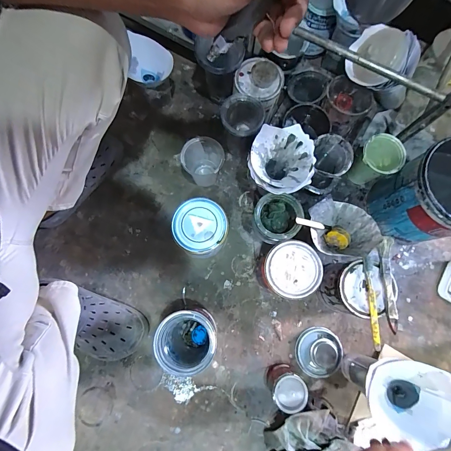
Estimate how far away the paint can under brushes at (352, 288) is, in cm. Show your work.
Edge pixels: (318, 290), (398, 290)
Real size ≈ 16.5 cm
Size in the image = 398 - 318 = 80 px
Focal length ≈ 270 px
Distance from the camera = focal length × real size / size in the image = 270 × 16.5 / 80 = 55.7 cm
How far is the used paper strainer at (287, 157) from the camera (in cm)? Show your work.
Edge pixels: (279, 127), (279, 194)
Real size ≈ 13.6 cm
Size in the image = 194 - 127 = 67 px
Distance from the camera = focal length × real size / size in the image = 270 × 13.6 / 67 = 54.8 cm
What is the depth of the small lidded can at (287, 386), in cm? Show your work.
Edge pixels: (277, 363), (297, 413)
Real size ≈ 10.9 cm
Size in the image = √((297 - 277)² + (413 - 363)²) = 54 px
Distance from the camera = focal length × real size / size in the image = 270 × 10.9 / 54 = 54.5 cm
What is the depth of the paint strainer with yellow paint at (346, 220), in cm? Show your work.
Edge pixels: (309, 230), (380, 230)
Real size ≈ 14.0 cm
Size in the image = 380 - 309 = 71 px
Distance from the camera = focal length × real size / size in the image = 270 × 14.0 / 71 = 53.2 cm
